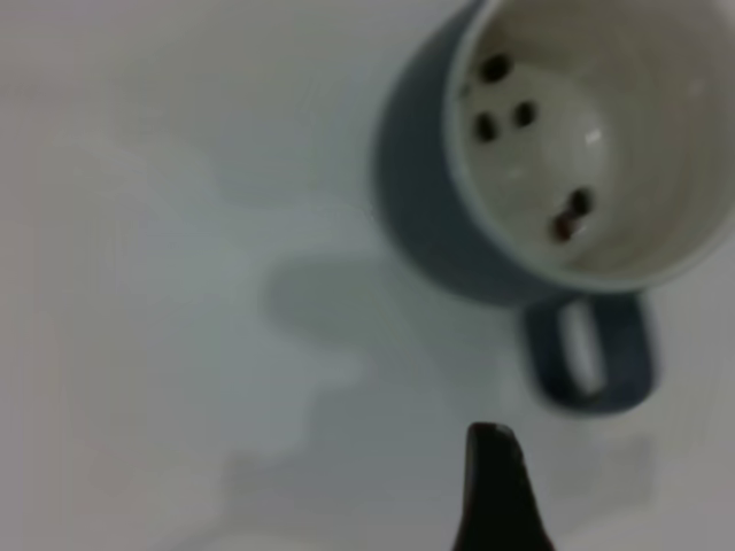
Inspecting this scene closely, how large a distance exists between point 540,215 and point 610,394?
7.1 centimetres

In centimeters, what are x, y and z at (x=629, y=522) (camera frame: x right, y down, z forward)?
(9.9, 8.9, 26.0)

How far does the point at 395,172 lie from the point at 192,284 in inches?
3.13

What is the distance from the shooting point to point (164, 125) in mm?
237

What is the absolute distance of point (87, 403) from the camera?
0.763ft

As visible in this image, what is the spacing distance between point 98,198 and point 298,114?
73mm

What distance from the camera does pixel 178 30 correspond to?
0.778 ft

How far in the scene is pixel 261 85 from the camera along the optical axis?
241mm

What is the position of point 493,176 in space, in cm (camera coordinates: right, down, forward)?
(4.7, -3.8, 25.1)

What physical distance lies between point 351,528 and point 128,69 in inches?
6.87

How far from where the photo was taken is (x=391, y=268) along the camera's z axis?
24.7 centimetres

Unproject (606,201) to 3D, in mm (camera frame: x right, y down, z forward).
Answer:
(89, -29, 256)

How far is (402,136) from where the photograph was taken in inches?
9.50

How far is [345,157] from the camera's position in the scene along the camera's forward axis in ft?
0.802

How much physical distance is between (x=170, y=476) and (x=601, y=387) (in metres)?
0.156

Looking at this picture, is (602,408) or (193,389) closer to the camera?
(193,389)

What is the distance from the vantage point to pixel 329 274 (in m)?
0.244

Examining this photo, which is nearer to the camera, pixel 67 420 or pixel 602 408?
pixel 67 420

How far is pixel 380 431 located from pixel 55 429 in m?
0.108

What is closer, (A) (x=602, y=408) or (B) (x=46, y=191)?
(B) (x=46, y=191)

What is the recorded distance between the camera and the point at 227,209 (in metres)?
0.239
